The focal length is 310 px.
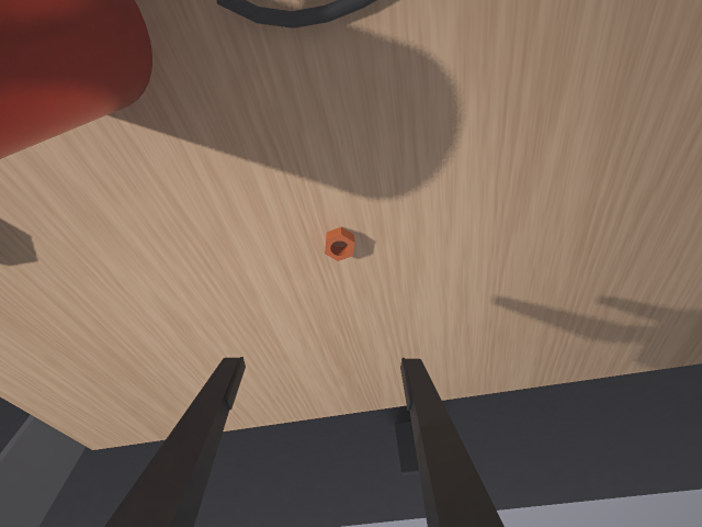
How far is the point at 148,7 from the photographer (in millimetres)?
140

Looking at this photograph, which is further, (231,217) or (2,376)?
(2,376)

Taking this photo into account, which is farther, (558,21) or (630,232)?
(630,232)

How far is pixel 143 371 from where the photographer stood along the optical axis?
0.305 meters

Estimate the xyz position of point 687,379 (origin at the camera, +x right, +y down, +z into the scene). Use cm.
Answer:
(203.1, 69.9, 189.8)

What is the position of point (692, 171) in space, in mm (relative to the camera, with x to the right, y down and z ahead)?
(214, -57, 197)

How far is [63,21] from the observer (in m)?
0.101

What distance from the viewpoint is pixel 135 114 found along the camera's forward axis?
0.547 ft

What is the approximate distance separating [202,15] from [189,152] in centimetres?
6.6

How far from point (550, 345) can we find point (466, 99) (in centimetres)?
24.9

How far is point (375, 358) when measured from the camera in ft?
1.001

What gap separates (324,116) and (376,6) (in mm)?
53

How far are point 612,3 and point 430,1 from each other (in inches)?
3.34

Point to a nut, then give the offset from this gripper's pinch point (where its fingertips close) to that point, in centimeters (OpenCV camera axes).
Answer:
(339, 250), offset (0.4, -5.0, 8.9)

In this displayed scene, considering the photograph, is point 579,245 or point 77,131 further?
point 579,245

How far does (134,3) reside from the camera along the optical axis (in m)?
0.138

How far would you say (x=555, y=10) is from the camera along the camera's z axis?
0.479ft

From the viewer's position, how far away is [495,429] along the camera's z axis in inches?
87.61
